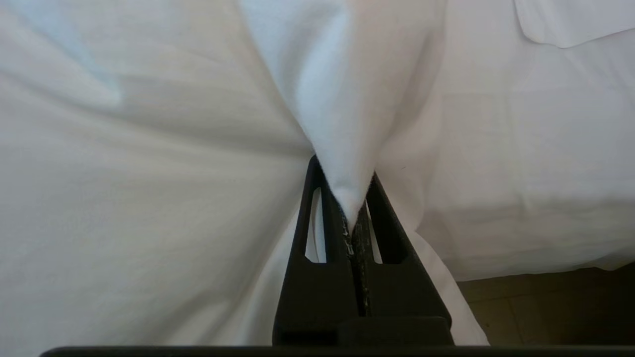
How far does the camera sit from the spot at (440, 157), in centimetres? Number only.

17.0

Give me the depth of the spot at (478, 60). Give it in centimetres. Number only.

17.1

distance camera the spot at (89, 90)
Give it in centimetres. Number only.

16.5

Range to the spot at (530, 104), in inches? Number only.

6.6

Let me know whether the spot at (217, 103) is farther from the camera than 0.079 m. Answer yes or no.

yes

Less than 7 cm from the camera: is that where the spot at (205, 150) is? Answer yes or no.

no

